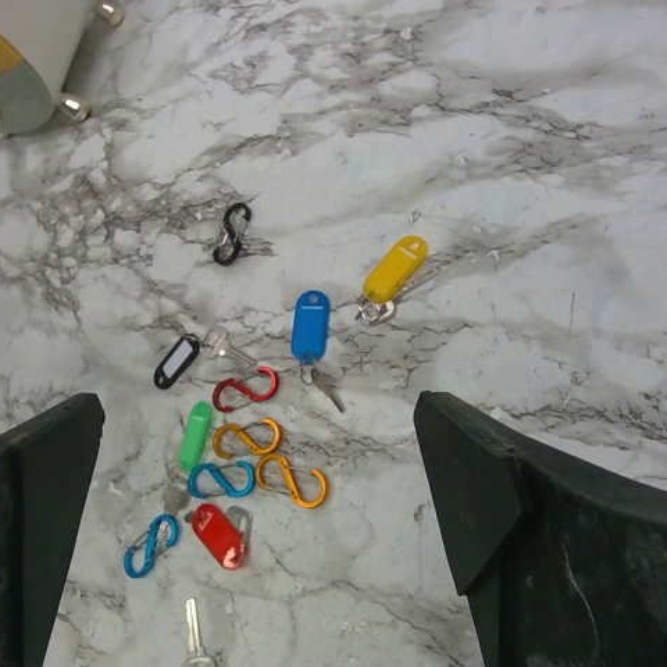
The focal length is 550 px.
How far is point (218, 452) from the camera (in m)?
0.359
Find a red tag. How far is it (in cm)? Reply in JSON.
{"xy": [211, 524], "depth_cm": 34.5}
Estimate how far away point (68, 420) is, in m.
0.124
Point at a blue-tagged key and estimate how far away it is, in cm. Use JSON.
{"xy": [313, 306], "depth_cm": 35.5}
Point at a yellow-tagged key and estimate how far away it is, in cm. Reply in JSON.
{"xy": [402, 260], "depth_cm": 33.3}
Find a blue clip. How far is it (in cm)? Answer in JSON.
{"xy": [149, 538], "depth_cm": 36.7}
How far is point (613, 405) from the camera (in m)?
0.255
